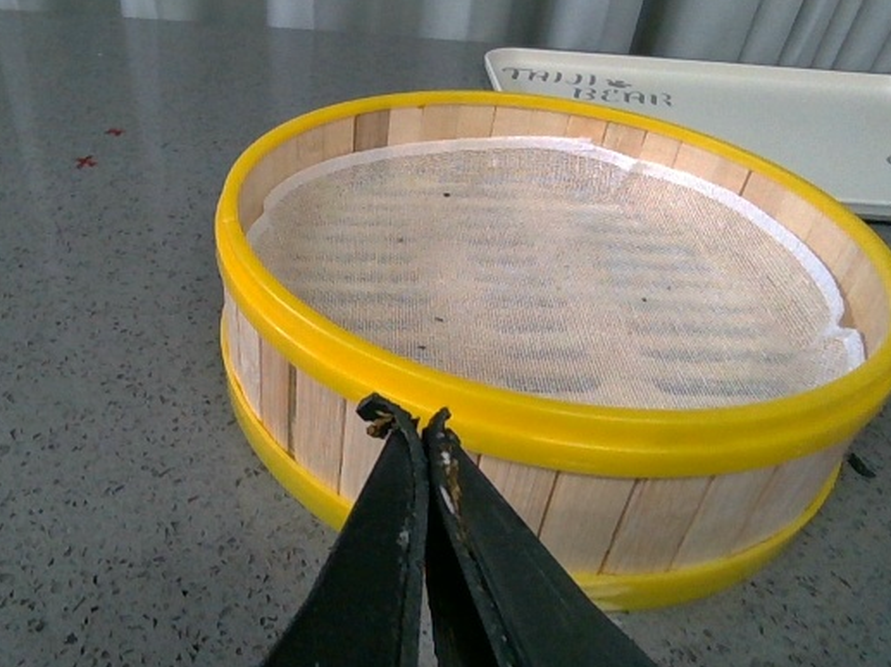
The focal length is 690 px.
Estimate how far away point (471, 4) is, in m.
0.661
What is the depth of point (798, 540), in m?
0.204
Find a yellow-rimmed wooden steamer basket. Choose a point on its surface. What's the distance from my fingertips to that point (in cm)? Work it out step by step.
Where the fingertips would meet: at (405, 450), depth ≈ 10.2 cm
Yellow-rimmed wooden steamer basket: at (662, 505), depth ≈ 15.9 cm
Forward = object depth - fingertip depth = 15.9 - 10.2 = 5.7 cm
Right of the fingertips ≈ 6.5 cm
Down from the fingertips ≈ 2.5 cm
Straight-line distance = √(forward² + right² + down²) = √(5.7² + 6.5² + 2.5²) = 9.0 cm
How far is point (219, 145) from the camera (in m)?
0.423
